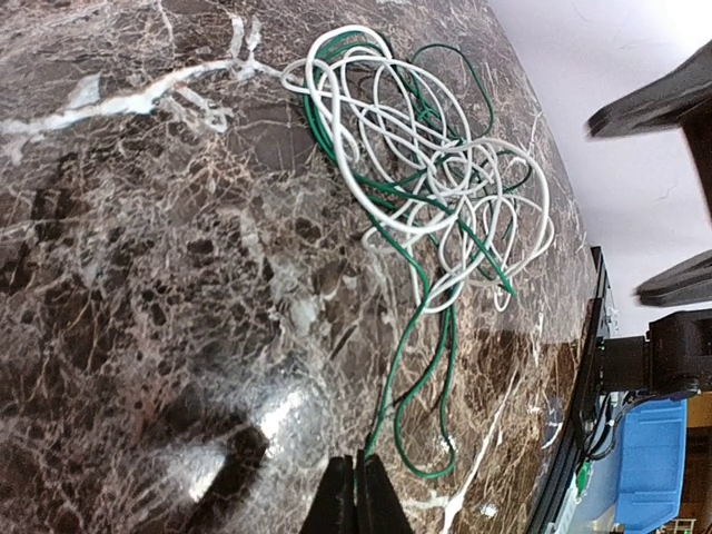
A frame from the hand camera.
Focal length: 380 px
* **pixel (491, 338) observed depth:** 8.1 in
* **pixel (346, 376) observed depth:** 5.1 in
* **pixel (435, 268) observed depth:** 6.9 in
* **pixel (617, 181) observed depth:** 17.2 in
